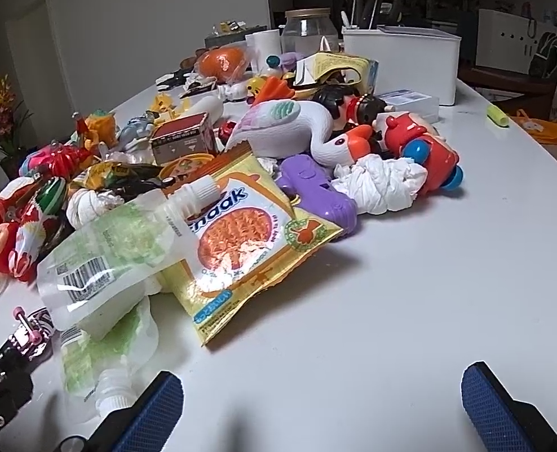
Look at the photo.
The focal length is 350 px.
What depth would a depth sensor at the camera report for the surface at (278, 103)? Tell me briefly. I'd say 10.9 in.
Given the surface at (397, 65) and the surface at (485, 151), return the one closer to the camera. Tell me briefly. The surface at (485, 151), I think.
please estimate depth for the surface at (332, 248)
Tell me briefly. 8.3 in.
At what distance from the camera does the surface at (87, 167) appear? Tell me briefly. It's 12.4 in away.
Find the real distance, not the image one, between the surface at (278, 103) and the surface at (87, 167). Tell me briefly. ~8.0 in
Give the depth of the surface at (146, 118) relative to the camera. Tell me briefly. 16.8 in from the camera.
